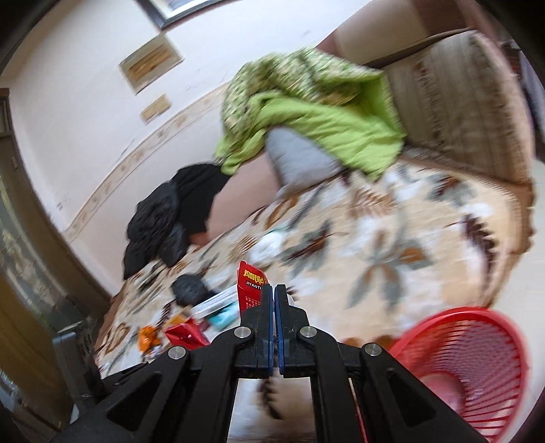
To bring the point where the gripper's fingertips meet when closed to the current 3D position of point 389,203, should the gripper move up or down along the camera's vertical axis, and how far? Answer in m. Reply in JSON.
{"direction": "up", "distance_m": 0.104}

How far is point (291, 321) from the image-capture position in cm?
8.8

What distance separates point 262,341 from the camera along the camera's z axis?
0.076 metres

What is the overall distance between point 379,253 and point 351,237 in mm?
82

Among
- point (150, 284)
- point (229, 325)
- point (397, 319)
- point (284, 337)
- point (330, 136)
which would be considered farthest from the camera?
point (150, 284)

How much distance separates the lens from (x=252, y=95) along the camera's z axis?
0.753 meters

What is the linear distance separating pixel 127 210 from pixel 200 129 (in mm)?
625

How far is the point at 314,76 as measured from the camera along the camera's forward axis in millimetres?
562

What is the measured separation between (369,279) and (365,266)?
0.029m

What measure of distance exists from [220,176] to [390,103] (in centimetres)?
71.1

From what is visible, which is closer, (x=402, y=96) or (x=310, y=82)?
(x=402, y=96)

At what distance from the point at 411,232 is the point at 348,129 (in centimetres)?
45.7

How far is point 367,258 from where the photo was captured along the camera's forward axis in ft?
1.055

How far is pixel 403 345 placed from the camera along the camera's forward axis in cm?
17.5

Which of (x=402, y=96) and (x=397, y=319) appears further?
(x=402, y=96)

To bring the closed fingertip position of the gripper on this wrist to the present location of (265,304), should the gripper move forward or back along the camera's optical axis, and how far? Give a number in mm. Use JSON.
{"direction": "back", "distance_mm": 26}

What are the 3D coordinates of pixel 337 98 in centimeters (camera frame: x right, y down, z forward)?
(24.7, -48.9, 60.5)

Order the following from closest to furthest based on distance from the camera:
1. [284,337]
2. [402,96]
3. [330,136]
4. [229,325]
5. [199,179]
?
1. [284,337]
2. [229,325]
3. [402,96]
4. [330,136]
5. [199,179]

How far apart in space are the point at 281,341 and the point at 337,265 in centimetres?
29.5

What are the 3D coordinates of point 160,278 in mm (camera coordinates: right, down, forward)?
(-435, 172, 750)

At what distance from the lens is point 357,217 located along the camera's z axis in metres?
0.421

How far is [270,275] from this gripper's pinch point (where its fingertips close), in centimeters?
30.7

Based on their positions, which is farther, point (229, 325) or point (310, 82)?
point (310, 82)

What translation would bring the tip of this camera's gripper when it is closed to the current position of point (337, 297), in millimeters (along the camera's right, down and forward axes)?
(103, 57, 166)

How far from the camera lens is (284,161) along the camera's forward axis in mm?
693

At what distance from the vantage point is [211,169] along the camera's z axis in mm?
897

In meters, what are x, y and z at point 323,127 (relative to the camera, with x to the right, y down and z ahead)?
(0.183, -0.361, 0.618)
